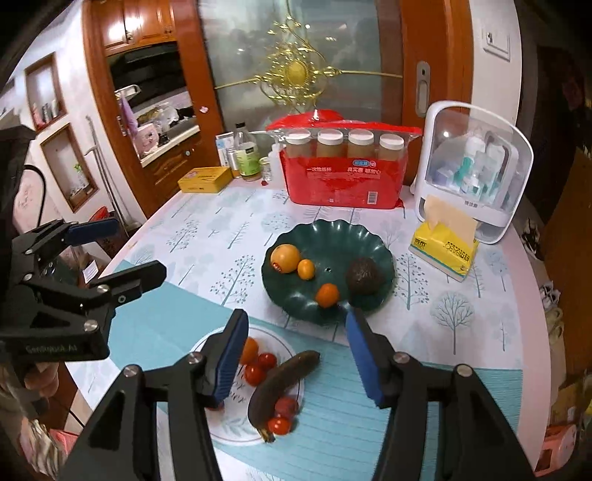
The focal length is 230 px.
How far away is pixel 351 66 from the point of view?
1.442ft

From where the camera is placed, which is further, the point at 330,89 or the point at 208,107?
the point at 208,107

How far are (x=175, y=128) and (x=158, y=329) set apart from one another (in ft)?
5.39

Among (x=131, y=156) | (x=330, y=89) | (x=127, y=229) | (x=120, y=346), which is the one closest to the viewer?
(x=120, y=346)

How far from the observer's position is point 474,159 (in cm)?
36.4

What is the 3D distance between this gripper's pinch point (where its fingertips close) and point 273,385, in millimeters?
193

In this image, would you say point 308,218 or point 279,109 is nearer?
point 308,218

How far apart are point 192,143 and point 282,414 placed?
6.127 ft

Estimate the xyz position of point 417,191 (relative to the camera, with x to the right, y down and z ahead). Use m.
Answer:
(0.277, -0.144, 0.453)

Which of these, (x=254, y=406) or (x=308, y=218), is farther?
(x=308, y=218)

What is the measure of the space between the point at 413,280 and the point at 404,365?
0.36 meters

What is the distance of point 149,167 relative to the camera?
1195mm

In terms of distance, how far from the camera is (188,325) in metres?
0.37

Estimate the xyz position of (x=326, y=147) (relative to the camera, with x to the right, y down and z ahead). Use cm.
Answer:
(6.2, -22.3, 43.2)

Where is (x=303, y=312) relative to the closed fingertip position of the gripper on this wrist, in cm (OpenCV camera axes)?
(0.9, 5.5, 22.2)

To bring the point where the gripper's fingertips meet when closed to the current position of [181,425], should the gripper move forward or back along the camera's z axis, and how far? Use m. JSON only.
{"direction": "back", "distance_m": 0.085}

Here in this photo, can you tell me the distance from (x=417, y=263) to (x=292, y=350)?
291 mm

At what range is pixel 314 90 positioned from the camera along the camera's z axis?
0.52 metres

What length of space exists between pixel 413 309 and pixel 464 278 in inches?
5.14

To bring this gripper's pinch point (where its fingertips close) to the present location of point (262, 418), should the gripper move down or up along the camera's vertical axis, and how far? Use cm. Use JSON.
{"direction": "down", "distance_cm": 17.8}

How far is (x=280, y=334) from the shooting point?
34.6 centimetres

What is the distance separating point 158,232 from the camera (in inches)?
22.77

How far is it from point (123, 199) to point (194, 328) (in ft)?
5.03

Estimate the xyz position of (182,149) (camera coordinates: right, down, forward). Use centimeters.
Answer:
(-87.7, -80.5, 143.3)

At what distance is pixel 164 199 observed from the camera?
138.5 centimetres

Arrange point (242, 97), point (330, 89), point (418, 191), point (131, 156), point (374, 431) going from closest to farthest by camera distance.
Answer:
point (374, 431), point (418, 191), point (330, 89), point (242, 97), point (131, 156)

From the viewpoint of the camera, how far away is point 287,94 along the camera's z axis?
554 mm
